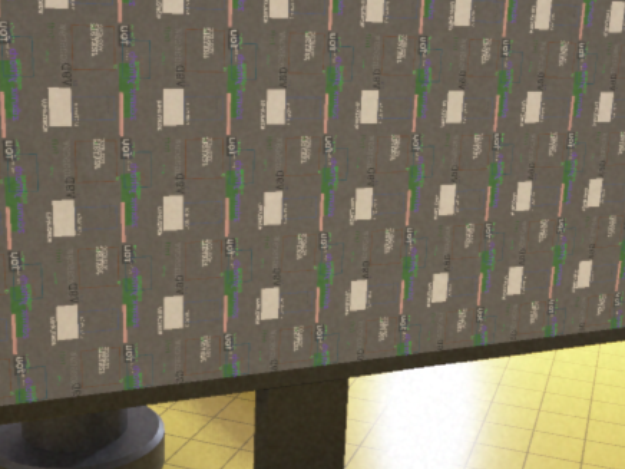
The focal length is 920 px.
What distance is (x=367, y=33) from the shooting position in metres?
0.523

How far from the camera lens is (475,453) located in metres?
0.773

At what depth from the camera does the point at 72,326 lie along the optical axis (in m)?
0.500

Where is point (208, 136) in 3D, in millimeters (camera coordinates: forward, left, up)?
(503, 56, 53)

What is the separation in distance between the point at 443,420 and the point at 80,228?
456 mm

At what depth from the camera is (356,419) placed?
2.723 feet

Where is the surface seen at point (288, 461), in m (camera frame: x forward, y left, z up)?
(0.586, 0.015, -0.145)

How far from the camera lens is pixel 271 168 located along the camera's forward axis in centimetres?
52.1

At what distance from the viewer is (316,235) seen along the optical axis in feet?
1.779

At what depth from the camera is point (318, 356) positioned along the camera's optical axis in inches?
22.19

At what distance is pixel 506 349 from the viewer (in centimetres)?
61.9

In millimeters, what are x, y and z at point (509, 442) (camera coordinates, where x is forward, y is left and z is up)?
(796, -174, -183)

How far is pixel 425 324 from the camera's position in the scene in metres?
0.588
